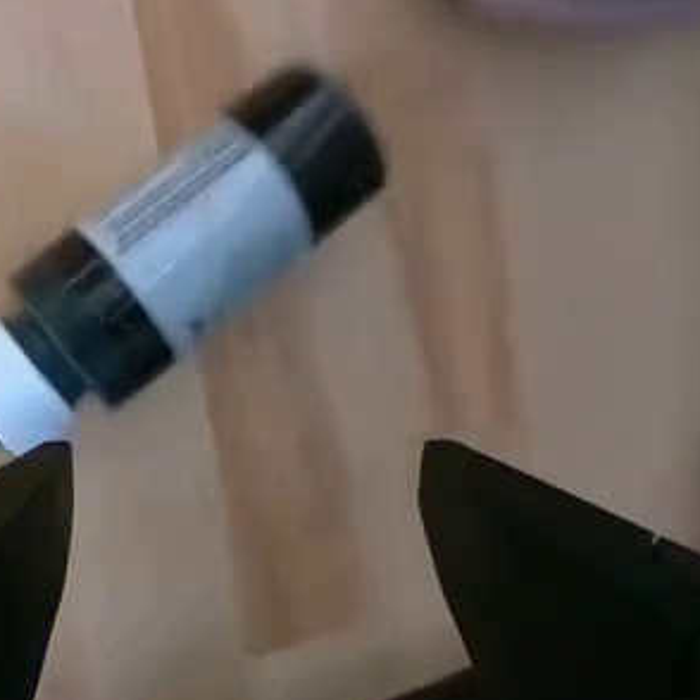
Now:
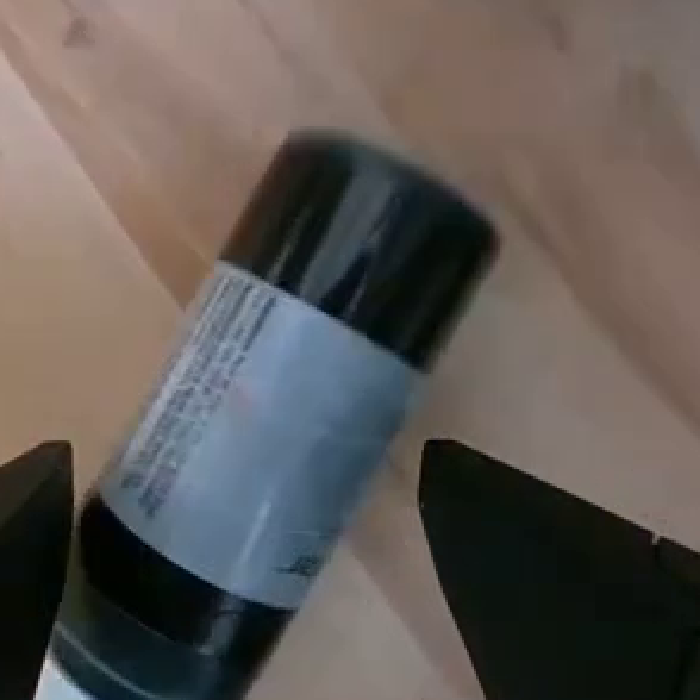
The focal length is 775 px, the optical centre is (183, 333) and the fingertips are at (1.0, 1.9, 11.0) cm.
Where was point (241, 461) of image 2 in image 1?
[192, 242]
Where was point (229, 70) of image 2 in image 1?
[256, 15]
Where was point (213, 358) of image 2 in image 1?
[198, 169]
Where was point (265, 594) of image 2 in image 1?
[172, 335]
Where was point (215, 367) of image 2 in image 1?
[197, 176]
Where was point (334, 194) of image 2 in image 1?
[310, 105]
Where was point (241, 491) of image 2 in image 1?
[183, 262]
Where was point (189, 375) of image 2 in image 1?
[178, 173]
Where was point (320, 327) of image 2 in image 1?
[270, 180]
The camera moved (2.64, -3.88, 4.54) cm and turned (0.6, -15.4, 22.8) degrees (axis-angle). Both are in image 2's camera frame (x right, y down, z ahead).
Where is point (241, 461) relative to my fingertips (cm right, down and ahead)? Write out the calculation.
Match in image 1: (192, 242)
Lens distortion: small
With the camera's turn undone = (192, 242) rotated by (-0.6, 15.4, -22.8) degrees = (364, 209)
Parallax in y = 209 − 461 = -252 px
Pixels from centre = 209 − 333 = -124 px
Depth = (focal length × move down − pixels from centre × move ahead) / parallax = (775 × (-3.88) − (-124) × 4.54) / (-252) = (-3007 − (-562.96)) / (-252) = -2444.04 / (-252) = 9.7 cm
Right of the camera = (x − centre x) × depth / focal length = (241 − 183) × 9.7 / 775 = 0.7 cm
Down from the camera = (y − centre y) × depth / focal length = (461 − 333) × 9.7 / 775 = 1.6 cm
From the fingertips = (right, down, depth) − fingertips = (0.7, 1.6, 9.7) − (1.0, 1.9, 11.0) = (-0.3, -0.3, -1.3) cm
Between the fingers? yes
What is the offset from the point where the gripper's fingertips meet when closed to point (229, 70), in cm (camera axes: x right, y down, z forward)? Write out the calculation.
Match in image 1: (256, 15)
Lens distortion: small
With the camera's turn undone = (256, 15) rotated by (-0.6, 15.4, -22.8) degrees = (334, -34)
Parallax in x = 334 − 229 = 105 px
Pixels from centre = 334 − 183 = 151 px
Depth = (focal length × move right − pixels from centre × move ahead) / parallax = (775 × 2.64 − 151 × 4.54) / 105 = (2046 − 685.54) / 105 = 1360.46 / 105 = 13.0 cm
Right of the camera = (x − centre x) × depth / focal length = (229 − 183) × 13.0 / 775 = 0.8 cm
Down from the camera = (y − centre y) × depth / focal length = (70 − 333) × 13.0 / 775 = -4.4 cm
From the fingertips = (right, down, depth) − fingertips = (0.8, -4.4, 13.0) − (1.0, 1.9, 11.0) = (-0.2, -6.3, 2.0) cm
Between the fingers? no
